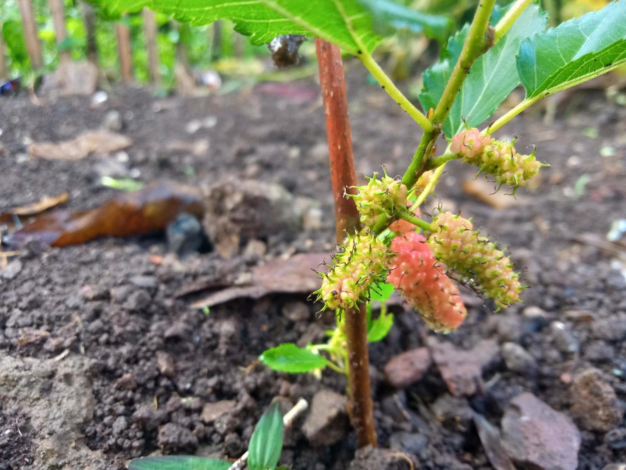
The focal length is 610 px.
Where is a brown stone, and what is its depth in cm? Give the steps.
Position in the image: (595, 402)
Edges: (580, 372), (608, 430)
Span in the image = sqrt((608 - 580)^2 + (430 - 372)^2) = 64 px
True span: about 2.2 cm
Depth = focal length * true span / span in the image = 610 * 2.2 / 64 = 21.0 cm
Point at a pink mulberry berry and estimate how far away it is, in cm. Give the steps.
Position in the image: (426, 283)
Edges: (395, 237), (454, 328)
Span in the image = sqrt((454 - 395)^2 + (328 - 237)^2) = 108 px
True span: about 2.7 cm
Depth = focal length * true span / span in the image = 610 * 2.7 / 108 = 15.2 cm
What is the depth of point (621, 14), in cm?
14.6
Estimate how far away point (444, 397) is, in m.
0.216
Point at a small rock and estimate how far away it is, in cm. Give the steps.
Position in the image: (464, 365)
Edges: (439, 371), (499, 355)
Span in the image = sqrt((499 - 439)^2 + (371 - 355)^2) = 62 px
True span: about 2.2 cm
Depth = focal length * true span / span in the image = 610 * 2.2 / 62 = 21.6 cm
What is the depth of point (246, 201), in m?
0.282
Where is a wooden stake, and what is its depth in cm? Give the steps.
Position in the image: (346, 226)
Edges: (324, 41), (365, 445)
Span in the image = sqrt((365 - 324)^2 + (445 - 41)^2) = 406 px
True span: about 10.7 cm
Depth = focal length * true span / span in the image = 610 * 10.7 / 406 = 16.1 cm
